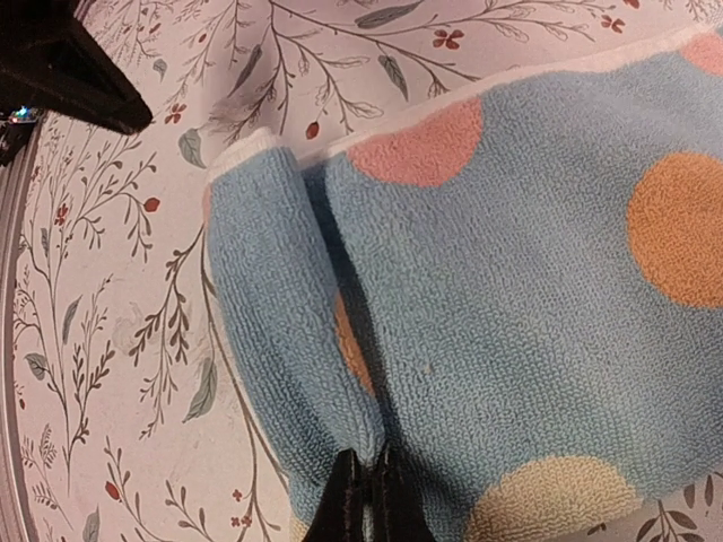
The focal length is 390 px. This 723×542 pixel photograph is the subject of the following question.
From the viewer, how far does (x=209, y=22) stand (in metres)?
0.199

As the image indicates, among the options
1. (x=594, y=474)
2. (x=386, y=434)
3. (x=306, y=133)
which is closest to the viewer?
(x=594, y=474)

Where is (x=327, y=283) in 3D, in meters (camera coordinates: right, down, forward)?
(-0.009, 0.004, 0.098)

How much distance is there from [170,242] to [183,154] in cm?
4.5

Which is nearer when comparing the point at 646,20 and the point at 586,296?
the point at 586,296

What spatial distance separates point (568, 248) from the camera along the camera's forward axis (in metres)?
0.088

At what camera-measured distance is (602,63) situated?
10.0 cm

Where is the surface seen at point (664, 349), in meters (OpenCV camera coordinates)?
(0.073, 0.020, 0.072)

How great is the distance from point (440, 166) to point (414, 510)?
3.42 inches

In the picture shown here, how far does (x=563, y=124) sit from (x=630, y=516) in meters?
0.114

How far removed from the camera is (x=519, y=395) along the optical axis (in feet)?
0.268

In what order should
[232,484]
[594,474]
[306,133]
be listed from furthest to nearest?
[306,133] > [232,484] > [594,474]

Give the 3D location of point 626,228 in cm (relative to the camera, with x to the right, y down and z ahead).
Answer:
(6.8, -1.0, 8.4)

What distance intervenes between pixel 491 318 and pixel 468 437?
29 mm

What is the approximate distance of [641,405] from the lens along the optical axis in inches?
2.74

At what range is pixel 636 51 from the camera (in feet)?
0.321

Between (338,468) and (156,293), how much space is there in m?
0.108

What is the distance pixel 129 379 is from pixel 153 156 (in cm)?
11.0

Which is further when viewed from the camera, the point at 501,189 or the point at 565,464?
the point at 501,189

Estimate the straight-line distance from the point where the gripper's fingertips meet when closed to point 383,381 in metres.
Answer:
0.024

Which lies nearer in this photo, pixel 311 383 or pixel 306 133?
pixel 311 383

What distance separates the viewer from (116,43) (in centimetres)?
24.4

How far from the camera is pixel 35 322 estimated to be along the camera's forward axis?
0.563 feet

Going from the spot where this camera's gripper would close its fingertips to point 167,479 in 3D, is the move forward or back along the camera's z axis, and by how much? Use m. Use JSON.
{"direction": "forward", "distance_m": 0.026}

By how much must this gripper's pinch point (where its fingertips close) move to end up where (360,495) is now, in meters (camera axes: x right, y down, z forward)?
(-0.002, -0.001, -0.016)

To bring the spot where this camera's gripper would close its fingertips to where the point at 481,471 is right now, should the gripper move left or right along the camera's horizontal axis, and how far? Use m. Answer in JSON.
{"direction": "right", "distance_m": 0.027}

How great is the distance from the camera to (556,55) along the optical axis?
0.122 metres
